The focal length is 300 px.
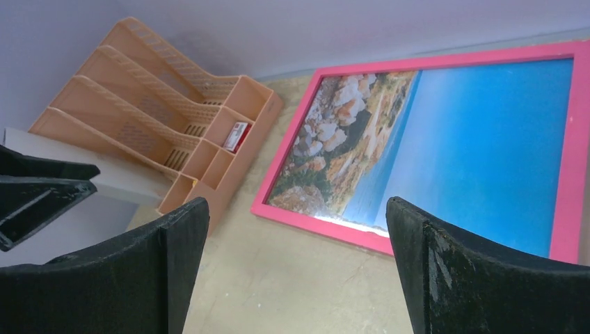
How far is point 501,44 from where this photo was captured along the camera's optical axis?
0.463 metres

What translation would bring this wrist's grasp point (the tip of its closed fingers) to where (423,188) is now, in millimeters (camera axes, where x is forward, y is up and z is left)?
(256, -7, -167)

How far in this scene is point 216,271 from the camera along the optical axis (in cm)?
53.3

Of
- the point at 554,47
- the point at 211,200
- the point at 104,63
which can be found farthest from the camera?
the point at 104,63

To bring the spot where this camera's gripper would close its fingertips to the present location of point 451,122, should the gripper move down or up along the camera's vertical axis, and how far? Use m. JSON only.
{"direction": "up", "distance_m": 0.086}

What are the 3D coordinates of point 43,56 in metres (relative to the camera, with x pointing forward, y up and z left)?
(0.632, 0.246, 0.545)

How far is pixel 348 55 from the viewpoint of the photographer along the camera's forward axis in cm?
62.1

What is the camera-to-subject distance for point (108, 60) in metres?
0.663

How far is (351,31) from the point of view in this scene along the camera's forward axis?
1.850 ft

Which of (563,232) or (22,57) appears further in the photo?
(22,57)

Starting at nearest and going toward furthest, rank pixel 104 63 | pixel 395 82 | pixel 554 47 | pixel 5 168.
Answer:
pixel 5 168
pixel 554 47
pixel 395 82
pixel 104 63

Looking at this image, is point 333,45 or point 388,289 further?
point 333,45

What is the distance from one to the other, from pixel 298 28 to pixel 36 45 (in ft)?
1.799

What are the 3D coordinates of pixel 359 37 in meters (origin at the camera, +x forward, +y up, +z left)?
(0.570, 0.254, -0.111)

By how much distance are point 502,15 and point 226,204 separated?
557mm

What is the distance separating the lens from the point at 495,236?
33.6 cm

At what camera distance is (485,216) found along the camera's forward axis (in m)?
0.352

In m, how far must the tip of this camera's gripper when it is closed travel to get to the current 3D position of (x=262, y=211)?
0.382

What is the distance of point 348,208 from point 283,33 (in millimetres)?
405

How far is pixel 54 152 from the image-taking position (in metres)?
0.536

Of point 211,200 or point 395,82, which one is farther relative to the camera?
point 211,200

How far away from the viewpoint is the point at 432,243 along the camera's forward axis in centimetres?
9.9

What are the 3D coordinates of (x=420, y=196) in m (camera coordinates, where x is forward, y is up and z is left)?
(0.403, -0.033, -0.160)

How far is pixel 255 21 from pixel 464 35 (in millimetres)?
399

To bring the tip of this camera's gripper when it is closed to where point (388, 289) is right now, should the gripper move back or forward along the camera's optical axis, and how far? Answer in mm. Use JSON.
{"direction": "forward", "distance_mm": 223}

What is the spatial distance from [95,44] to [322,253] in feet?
2.342

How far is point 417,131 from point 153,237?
0.430 meters
